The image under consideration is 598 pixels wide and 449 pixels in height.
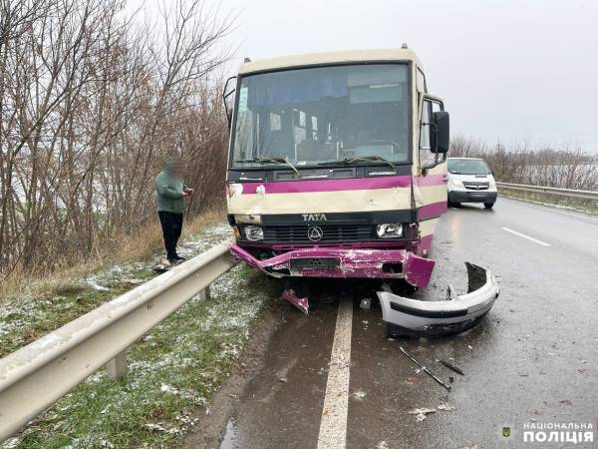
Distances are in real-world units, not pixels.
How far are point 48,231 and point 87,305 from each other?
3280 mm

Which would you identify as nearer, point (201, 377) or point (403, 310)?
point (201, 377)

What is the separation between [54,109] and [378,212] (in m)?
5.23

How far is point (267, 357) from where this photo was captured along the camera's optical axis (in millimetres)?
4059

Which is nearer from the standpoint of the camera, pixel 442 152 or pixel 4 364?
pixel 4 364

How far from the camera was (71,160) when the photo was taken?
7.75m

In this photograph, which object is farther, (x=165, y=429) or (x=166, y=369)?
(x=166, y=369)

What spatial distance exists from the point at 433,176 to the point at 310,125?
182cm

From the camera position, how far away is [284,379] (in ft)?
11.9

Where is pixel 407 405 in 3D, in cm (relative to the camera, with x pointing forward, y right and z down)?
(318, 75, 126)

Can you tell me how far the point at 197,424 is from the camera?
2.94 m

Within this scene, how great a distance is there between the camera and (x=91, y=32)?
7.13 m

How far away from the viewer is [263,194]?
5.12 meters

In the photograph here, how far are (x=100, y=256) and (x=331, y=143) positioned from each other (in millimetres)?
4439

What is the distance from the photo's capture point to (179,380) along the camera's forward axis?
3336mm

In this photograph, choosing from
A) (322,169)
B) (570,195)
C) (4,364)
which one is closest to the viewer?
(4,364)

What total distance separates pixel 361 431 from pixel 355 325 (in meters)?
1.95

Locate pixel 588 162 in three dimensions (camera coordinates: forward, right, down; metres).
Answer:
(22.75, 14.42, -3.10)

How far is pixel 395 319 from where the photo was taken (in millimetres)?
4246

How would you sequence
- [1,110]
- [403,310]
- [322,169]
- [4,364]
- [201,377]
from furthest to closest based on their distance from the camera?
1. [1,110]
2. [322,169]
3. [403,310]
4. [201,377]
5. [4,364]

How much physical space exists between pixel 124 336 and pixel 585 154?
84.6 feet

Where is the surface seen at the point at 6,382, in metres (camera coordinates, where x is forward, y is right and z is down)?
(2.02, -1.29, 0.70)

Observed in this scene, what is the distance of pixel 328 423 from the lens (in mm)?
2955
